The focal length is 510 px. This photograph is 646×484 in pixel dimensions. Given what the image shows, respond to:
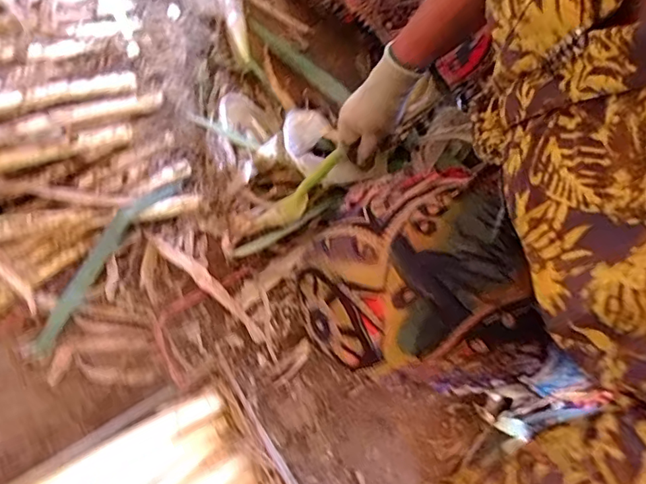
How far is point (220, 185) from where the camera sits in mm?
740

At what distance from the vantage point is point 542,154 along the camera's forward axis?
295 millimetres

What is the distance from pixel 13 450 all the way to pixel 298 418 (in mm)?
369

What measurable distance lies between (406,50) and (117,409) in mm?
561

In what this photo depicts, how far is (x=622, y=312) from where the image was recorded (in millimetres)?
232

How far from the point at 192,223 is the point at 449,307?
512 mm

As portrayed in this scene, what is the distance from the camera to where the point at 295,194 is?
68.2 cm

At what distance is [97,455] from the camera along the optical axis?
54.0cm

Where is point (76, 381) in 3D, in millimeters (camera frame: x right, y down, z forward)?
(-327, 185, 661)

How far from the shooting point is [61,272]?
69.5 cm

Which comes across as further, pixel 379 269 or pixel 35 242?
pixel 35 242

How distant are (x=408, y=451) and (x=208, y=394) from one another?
0.912 ft

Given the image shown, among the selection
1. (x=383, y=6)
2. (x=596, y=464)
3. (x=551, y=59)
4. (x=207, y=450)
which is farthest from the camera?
(x=383, y=6)

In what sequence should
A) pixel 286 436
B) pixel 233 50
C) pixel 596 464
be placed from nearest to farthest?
1. pixel 596 464
2. pixel 286 436
3. pixel 233 50

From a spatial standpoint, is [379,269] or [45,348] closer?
[379,269]

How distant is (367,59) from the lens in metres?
0.858

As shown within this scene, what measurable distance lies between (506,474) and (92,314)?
0.590 metres

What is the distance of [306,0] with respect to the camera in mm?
855

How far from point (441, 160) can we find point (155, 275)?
1.359 ft

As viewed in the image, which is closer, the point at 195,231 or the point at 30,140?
the point at 30,140

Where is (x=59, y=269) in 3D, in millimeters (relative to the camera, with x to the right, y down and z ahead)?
(-368, 38, 692)

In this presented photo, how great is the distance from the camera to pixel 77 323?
0.678 meters

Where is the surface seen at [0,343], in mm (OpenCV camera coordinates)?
(-436, 137, 665)
